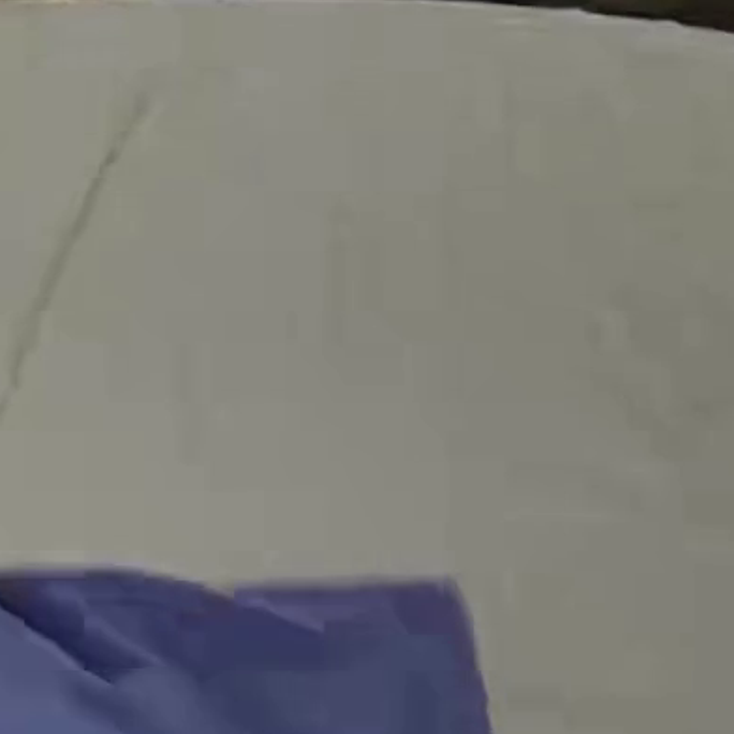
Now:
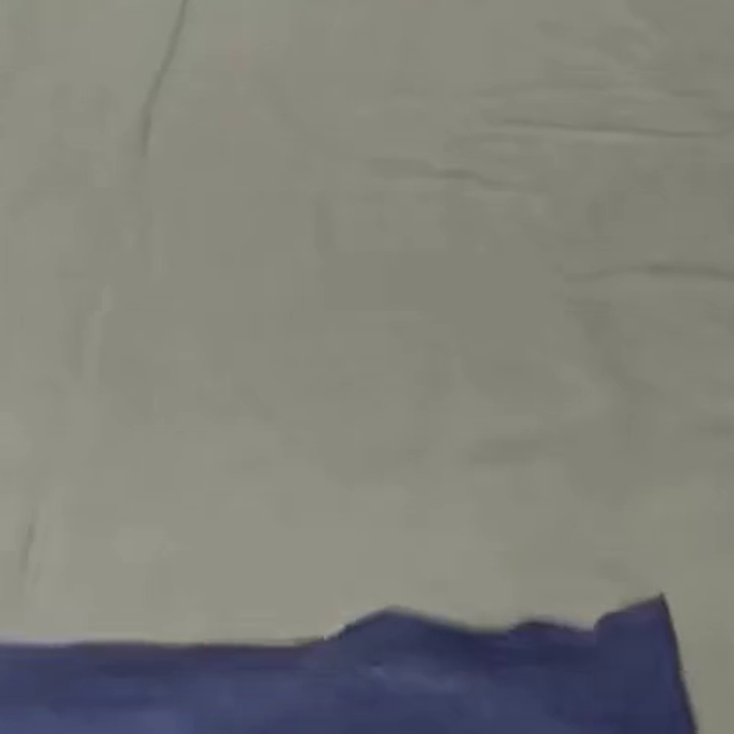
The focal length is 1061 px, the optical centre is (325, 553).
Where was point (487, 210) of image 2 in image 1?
[355, 564]
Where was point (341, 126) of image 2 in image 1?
[221, 396]
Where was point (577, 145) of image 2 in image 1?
[479, 474]
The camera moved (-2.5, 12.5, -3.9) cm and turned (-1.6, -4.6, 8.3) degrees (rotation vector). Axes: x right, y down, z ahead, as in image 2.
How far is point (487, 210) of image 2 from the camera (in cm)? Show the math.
Match in image 1: (355, 564)
Lens distortion: too large to triangulate
Depth ≈ 40.2 cm
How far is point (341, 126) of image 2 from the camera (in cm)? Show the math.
Match in image 1: (221, 396)
Lens distortion: too large to triangulate
Depth ≈ 46.2 cm
